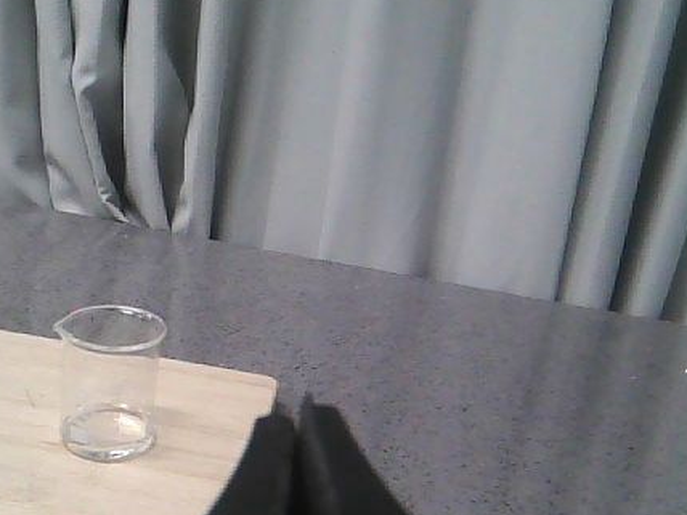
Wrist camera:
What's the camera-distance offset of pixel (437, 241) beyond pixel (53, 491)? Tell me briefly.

Approximately 0.455 m.

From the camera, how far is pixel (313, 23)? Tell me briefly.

It's roughly 0.746 m from the lens.

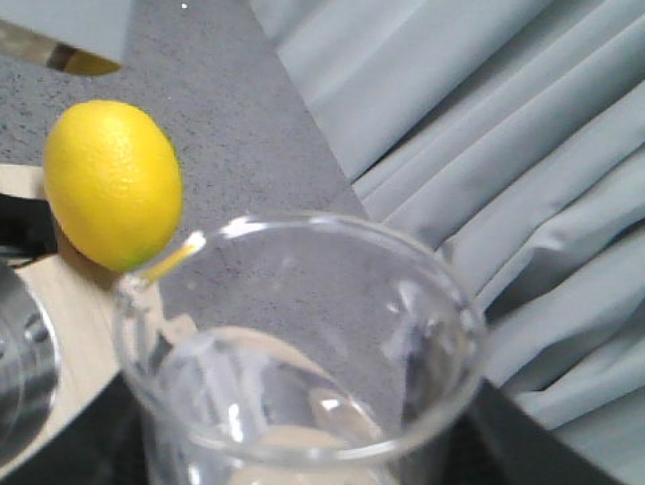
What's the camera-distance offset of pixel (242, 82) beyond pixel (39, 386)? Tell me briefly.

Approximately 0.492 m.

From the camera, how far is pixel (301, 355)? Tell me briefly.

It's roughly 0.131 m from the lens.

